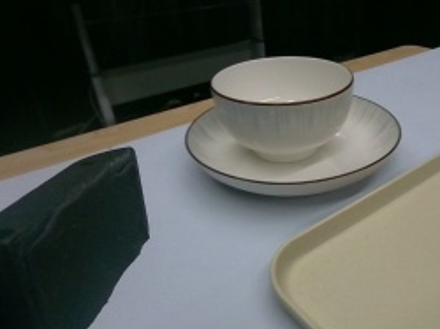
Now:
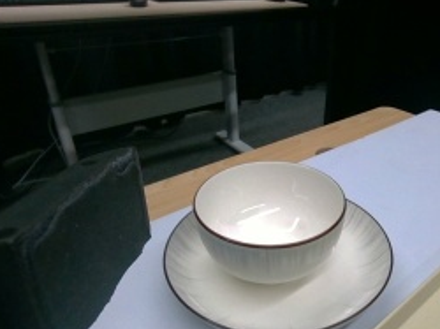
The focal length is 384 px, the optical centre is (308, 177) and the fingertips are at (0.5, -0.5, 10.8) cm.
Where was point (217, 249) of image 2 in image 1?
[232, 116]
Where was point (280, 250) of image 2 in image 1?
[288, 108]
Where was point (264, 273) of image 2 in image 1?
[274, 133]
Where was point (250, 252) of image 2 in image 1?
[261, 111]
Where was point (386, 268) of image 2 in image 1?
[393, 141]
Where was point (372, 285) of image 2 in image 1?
[378, 153]
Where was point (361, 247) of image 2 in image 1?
[373, 136]
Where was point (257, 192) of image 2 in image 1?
[272, 78]
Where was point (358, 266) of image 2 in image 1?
[367, 150]
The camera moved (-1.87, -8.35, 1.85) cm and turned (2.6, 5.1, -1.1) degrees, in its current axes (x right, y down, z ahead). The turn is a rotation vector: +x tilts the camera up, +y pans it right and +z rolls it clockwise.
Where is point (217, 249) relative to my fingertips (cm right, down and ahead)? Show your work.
In image 1: (232, 116)
Lens distortion: small
With the camera's turn undone = (232, 116) rotated by (-2.6, -5.1, 1.1) degrees = (197, 131)
Shift in y = 131 - 249 = -118 px
Pixels from centre = 131 - 177 = -46 px
Depth = (focal length × move down - pixels from centre × move ahead) / shift = (384 × (-8.35) - (-46) × 1.85) / (-118) = (-3206.4 - (-85.1)) / (-118) = -3121.3 / (-118) = 26.5 cm
Right of the camera = (x - centre x) × depth / focal length = (217 - 308) × 26.5 / 384 = -6.3 cm
Down from the camera = (y - centre y) × depth / focal length = (249 - 177) × 26.5 / 384 = 5.0 cm
From the fingertips = (right, down, depth) - fingertips = (-6.3, 5.0, 26.5) - (0.5, -0.5, 10.8) = (-6.8, 5.5, 15.7) cm
Would the fingertips close on that exact spot? no
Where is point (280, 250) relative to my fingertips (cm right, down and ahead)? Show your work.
In image 1: (288, 108)
Lens distortion: small
With the camera's turn undone = (288, 108) rotated by (-2.6, -5.1, 1.1) degrees = (255, 125)
Shift in y = 125 - 250 = -125 px
Pixels from centre = 125 - 177 = -52 px
Depth = (focal length × move down - pixels from centre × move ahead) / shift = (384 × (-8.35) - (-52) × 1.85) / (-125) = (-3206.4 - (-96.2)) / (-125) = -3110.2 / (-125) = 24.9 cm
Right of the camera = (x - centre x) × depth / focal length = (280 - 308) × 24.9 / 384 = -1.8 cm
Down from the camera = (y - centre y) × depth / focal length = (250 - 177) × 24.9 / 384 = 4.7 cm
From the fingertips = (right, down, depth) - fingertips = (-1.8, 4.7, 24.9) - (0.5, -0.5, 10.8) = (-2.3, 5.2, 14.1) cm
Would the fingertips close on that exact spot? no
